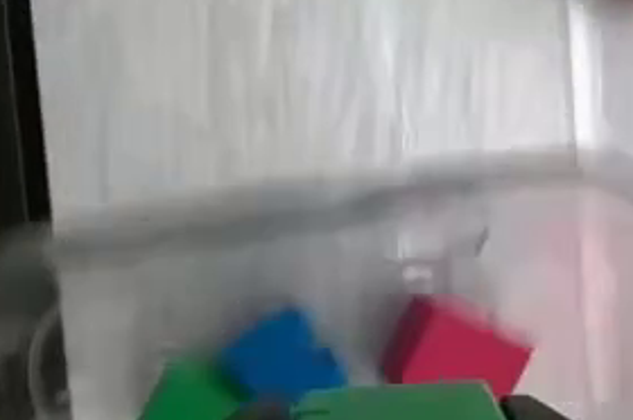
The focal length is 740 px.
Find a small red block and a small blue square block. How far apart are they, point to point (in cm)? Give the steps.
Small red block: pixel (448, 346), depth: about 20.1 cm
Small blue square block: pixel (276, 360), depth: about 19.4 cm
Offset in the image plane: about 4.7 cm
Depth offset = 20.1 - 19.4 = 0.7 cm
Distance = sqrt(offset in the image plane^2 + depth offset^2) = sqrt(4.7^2 + 0.7^2) = 4.8 cm
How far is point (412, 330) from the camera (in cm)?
21.2
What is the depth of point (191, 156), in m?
0.217
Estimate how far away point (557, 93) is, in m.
0.222
